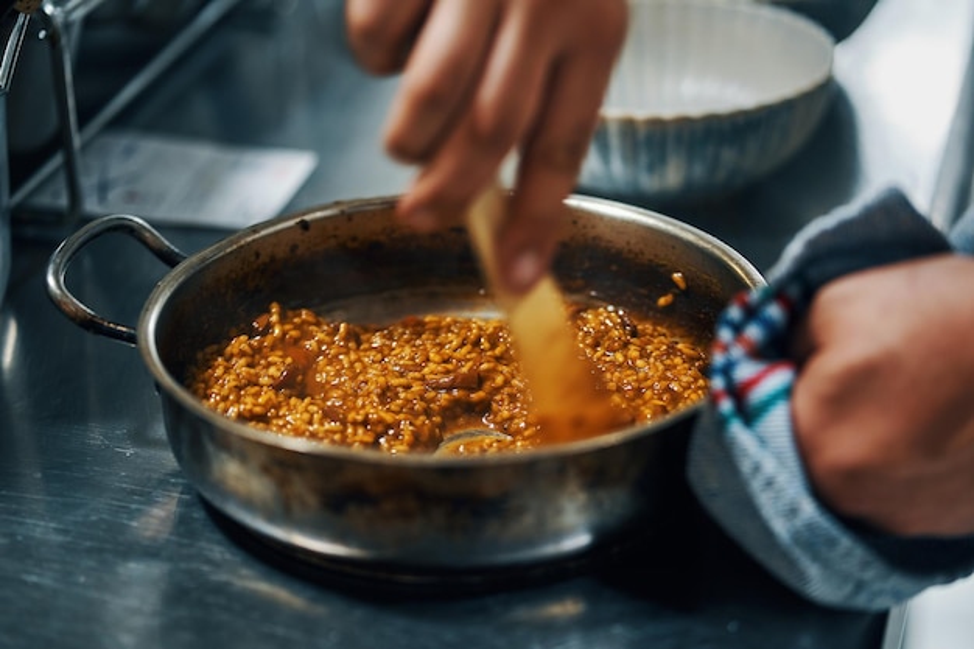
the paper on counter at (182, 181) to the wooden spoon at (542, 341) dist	45.1 centimetres.
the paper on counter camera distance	118.0 centimetres.
